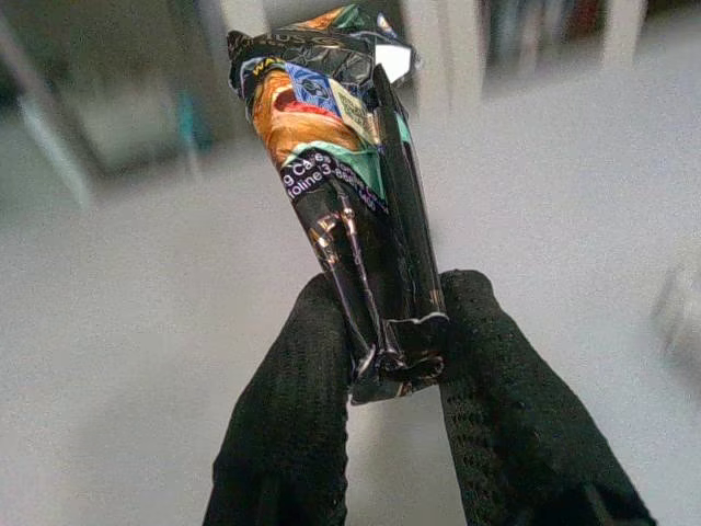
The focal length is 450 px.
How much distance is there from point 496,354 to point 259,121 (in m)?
0.075

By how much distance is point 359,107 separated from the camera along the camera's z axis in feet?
0.360

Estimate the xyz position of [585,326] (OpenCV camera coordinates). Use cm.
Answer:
(10.6, 3.0, 20.3)

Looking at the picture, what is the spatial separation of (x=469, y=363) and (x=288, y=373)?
29 mm

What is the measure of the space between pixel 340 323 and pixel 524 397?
0.032 metres

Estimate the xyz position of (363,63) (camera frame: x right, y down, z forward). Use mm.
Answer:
(3, -54, 122)

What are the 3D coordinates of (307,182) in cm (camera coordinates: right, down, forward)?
(-1.0, -1.6, 9.3)

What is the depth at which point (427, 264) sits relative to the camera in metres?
0.081

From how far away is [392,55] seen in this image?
0.140 meters

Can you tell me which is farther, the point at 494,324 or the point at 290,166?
the point at 290,166

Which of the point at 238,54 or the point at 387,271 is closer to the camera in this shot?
the point at 387,271

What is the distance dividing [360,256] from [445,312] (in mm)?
18

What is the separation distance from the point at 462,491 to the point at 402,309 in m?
0.032

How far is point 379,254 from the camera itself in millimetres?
85

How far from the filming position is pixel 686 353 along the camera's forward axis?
17.7cm

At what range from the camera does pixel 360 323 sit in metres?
0.079

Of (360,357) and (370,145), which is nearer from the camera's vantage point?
(360,357)

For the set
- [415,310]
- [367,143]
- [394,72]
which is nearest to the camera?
[415,310]

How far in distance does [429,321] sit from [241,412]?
0.034 meters

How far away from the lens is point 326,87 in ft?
0.362

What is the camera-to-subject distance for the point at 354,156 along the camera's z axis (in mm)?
98

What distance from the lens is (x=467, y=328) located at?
0.074 meters

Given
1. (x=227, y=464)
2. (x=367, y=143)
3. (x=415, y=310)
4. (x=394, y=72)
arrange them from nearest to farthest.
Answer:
(x=227, y=464)
(x=415, y=310)
(x=367, y=143)
(x=394, y=72)
